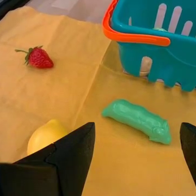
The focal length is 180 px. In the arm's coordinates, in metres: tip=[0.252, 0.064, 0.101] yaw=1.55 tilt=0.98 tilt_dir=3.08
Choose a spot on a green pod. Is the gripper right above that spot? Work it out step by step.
Green pod: pixel (138, 120)
Spot straight below the gripper: (126, 174)
Gap right in the image ≈ 0.013 m
Gap up in the image ≈ 0.056 m
Image right, in the arm's axes = (cos(yaw), sin(yaw)) = (cos(1.55), sin(1.55)) = (0.021, 1.000)
Image up, in the arm's axes = (-sin(yaw), cos(yaw)) = (-1.000, 0.021)
Move = gap right × image right + gap up × image up = 0.013 × (0.021, 1.000) + 0.056 × (-1.000, 0.021) = (-0.056, 0.014) m
Target = tip + move = (0.252, 0.064) + (-0.056, 0.014) = (0.196, 0.078) m
Distance to move = √((-0.056)² + 0.014²) = 0.058 m
Lined up (within 0.02 m)? 0.058 ≥ 0.02, so no
